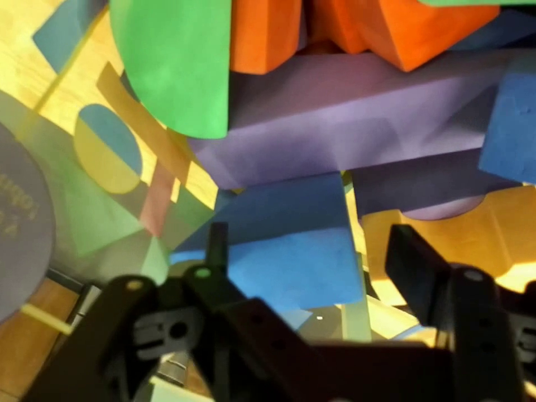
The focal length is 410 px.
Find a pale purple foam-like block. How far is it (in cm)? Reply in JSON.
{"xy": [335, 113], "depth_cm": 16.2}
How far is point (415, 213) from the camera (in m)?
0.203
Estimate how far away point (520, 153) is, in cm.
13.1
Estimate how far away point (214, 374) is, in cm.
10.3
